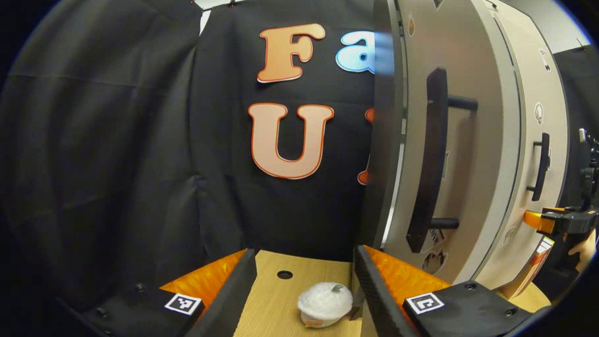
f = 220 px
- Tell me the distance between the camera and the round white lidded bowl @ (324, 304). Give it in mm. Just the number.
= 384
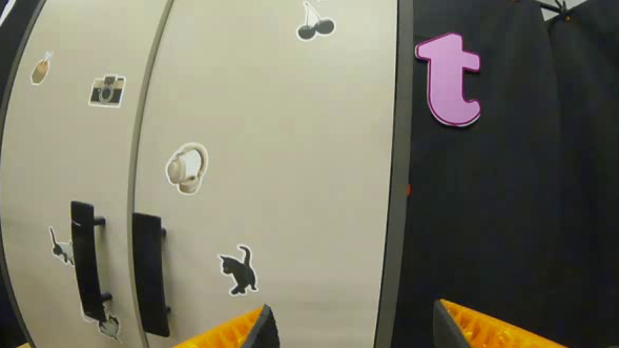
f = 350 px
- Tell me the distance between the camera and the handles @ (151, 275). Give it in mm. Just the number.
= 277
